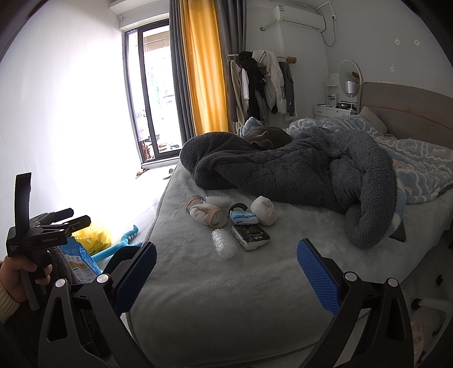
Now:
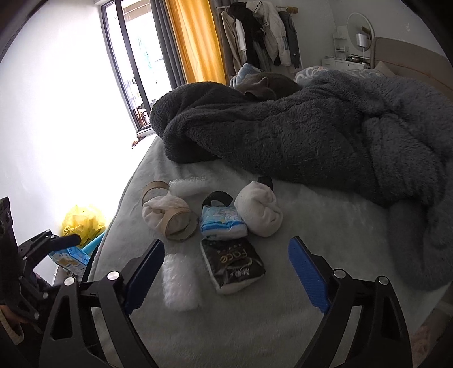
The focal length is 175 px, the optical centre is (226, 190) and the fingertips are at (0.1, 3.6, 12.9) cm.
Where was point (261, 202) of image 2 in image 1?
[266, 204]
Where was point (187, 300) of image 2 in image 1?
[230, 249]
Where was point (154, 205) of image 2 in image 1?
[201, 206]
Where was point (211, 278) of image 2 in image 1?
[241, 241]
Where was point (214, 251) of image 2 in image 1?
[242, 228]
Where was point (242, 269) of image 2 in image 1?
[258, 236]
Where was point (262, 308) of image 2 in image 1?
[270, 256]
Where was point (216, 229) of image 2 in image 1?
[242, 217]
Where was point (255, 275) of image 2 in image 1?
[265, 239]
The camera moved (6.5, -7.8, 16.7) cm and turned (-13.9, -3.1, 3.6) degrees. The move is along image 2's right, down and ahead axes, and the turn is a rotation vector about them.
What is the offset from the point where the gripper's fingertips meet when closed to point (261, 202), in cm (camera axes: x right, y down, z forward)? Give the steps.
Same point in image 1: (266, 204)
Lens distortion: small
Corrected for the turn = (266, 204) rotated by (13.9, 3.1, -3.6) degrees = (276, 158)
Parallax in y = 158 − 202 = -44 px
Pixels from centre = 158 − 190 = -32 px
Depth = (focal length × move down − pixels from centre × move ahead) / parallax = (175 × (-7.8) − (-32) × 16.7) / (-44) = (-1365 − (-534.4)) / (-44) = -830.6 / (-44) = 18.9 cm
Right of the camera = (x − centre x) × depth / focal length = (261 − 226) × 18.9 / 175 = 3.8 cm
Down from the camera = (y − centre y) × depth / focal length = (202 − 190) × 18.9 / 175 = 1.3 cm
Offset = (right, down, depth) − fingertips = (3.8, 1.3, 18.9) − (0.1, 3.6, 12.9) = (3.7, -2.3, 6.0) cm
Would the fingertips close on that exact spot? no
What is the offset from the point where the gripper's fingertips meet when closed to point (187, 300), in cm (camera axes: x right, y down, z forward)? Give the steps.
Same point in image 1: (230, 249)
Lens distortion: too large to triangulate
Depth by eye ≈ 13.8 cm
Right of the camera ≈ -3.7 cm
Down from the camera ≈ 10.3 cm
Offset = (right, down, depth) − fingertips = (-3.7, 10.3, 13.8) − (0.1, 3.6, 12.9) = (-3.8, 6.7, 0.9) cm
Would the fingertips close on that exact spot? no
